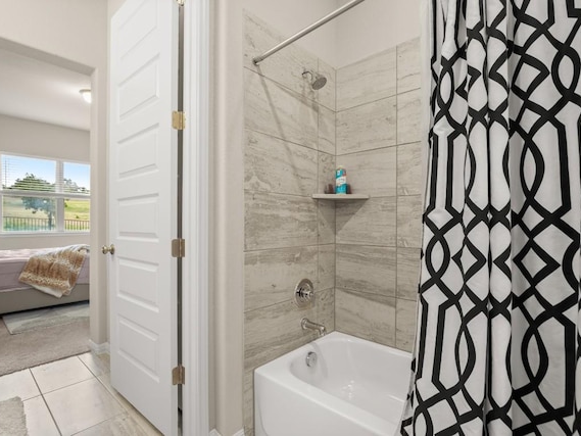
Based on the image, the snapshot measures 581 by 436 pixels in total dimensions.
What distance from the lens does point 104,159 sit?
8.22ft

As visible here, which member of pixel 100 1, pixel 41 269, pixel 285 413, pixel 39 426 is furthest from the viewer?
pixel 41 269

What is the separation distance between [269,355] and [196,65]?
1.51 m

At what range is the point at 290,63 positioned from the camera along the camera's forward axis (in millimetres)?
1803

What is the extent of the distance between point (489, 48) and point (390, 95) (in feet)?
3.87

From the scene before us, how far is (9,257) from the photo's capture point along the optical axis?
11.6 ft

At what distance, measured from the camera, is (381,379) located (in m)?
1.82

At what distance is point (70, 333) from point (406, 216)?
3.18m

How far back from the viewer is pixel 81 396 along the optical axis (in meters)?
1.95

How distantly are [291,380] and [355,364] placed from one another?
0.63 m

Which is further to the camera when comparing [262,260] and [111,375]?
[111,375]

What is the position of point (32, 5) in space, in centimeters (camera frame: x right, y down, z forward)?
(-185, -152, 220)

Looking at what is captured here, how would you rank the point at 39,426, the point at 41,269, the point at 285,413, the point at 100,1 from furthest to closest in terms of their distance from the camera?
the point at 41,269 > the point at 100,1 > the point at 39,426 > the point at 285,413

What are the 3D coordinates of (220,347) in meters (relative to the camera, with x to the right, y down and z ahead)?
(-0.34, 0.63, 1.49)

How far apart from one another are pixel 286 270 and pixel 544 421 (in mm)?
1230

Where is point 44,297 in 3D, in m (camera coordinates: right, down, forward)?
(-2.85, 0.92, 3.57)

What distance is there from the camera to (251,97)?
5.21ft

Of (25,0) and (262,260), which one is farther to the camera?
(25,0)

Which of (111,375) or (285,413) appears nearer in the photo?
(285,413)

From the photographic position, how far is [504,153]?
73 centimetres

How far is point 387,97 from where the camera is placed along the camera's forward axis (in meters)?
1.91

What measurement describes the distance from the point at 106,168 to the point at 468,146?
262cm

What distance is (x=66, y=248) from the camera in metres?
3.83
